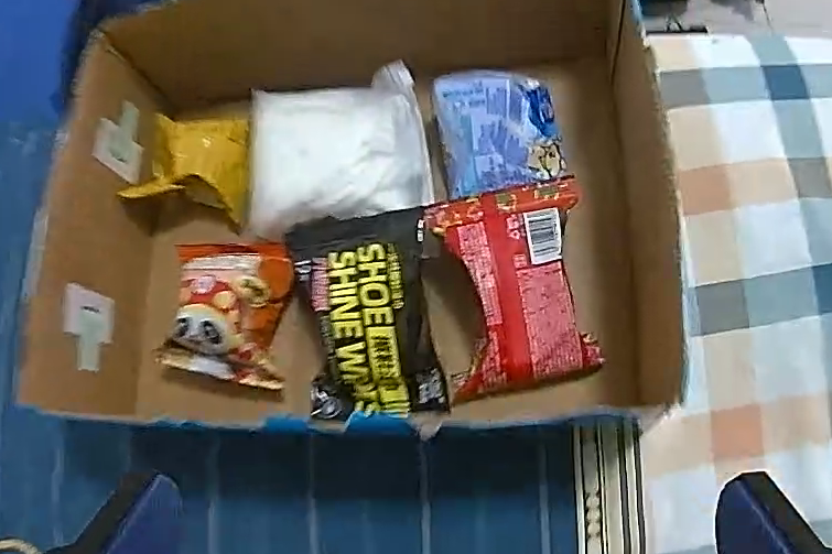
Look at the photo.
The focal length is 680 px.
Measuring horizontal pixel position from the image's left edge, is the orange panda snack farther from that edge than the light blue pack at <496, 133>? No.
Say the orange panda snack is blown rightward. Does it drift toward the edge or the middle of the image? The middle.
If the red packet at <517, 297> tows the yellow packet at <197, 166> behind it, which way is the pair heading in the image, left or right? Right.
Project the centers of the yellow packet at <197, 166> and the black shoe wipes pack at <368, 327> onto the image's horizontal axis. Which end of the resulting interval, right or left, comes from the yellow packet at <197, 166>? Left.
